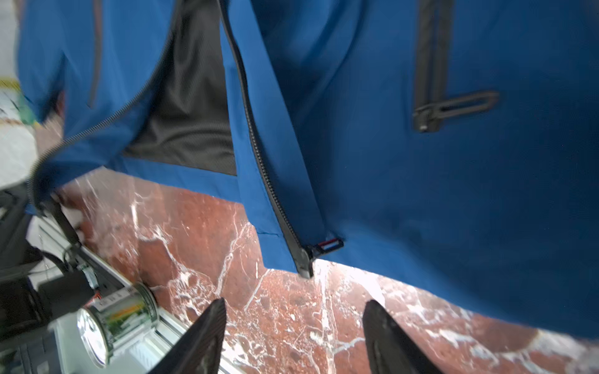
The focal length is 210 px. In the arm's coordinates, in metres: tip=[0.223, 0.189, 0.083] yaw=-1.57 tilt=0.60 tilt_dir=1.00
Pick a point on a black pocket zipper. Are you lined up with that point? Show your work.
Black pocket zipper: pixel (435, 108)
Spot straight below the gripper: (317, 273)
Offset right in the image: about 0.051 m
Offset up in the image: about 0.086 m
Image right, in the arm's axes = (cos(yaw), sin(yaw)) = (cos(-1.57), sin(-1.57)) = (0.001, -1.000)
Image up, in the arm's axes = (-sin(yaw), cos(yaw)) = (1.000, 0.001)
Move = offset right * image right + offset up * image up = 0.051 * (0.001, -1.000) + 0.086 * (1.000, 0.001) = (0.086, -0.051) m
Goal = tip + move = (0.223, 0.189) + (0.086, -0.051) = (0.309, 0.138) m
Distance to move = sqrt(0.086^2 + (-0.051)^2) = 0.100 m
Lined up (within 0.02 m)? 0.100 >= 0.02, so no
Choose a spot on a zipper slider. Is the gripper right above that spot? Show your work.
Zipper slider: pixel (479, 102)
Spot straight below the gripper: (317, 273)
Offset right in the image: about 0.069 m
Offset up in the image: about 0.088 m
Image right, in the arm's axes = (cos(yaw), sin(yaw)) = (cos(-1.57), sin(-1.57)) = (0.001, -1.000)
Image up, in the arm's axes = (-sin(yaw), cos(yaw)) = (1.000, 0.001)
Move = offset right * image right + offset up * image up = 0.069 * (0.001, -1.000) + 0.088 * (1.000, 0.001) = (0.088, -0.069) m
Goal = tip + move = (0.223, 0.189) + (0.088, -0.069) = (0.311, 0.120) m
Distance to move = sqrt(0.088^2 + (-0.069)^2) = 0.112 m
Lined up (within 0.02 m)? 0.112 >= 0.02, so no
